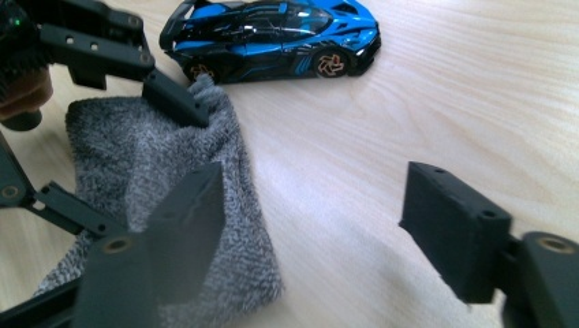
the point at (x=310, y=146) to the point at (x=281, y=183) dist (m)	0.03
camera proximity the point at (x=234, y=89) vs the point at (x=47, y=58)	point at (x=47, y=58)
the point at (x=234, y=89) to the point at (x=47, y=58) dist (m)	0.10
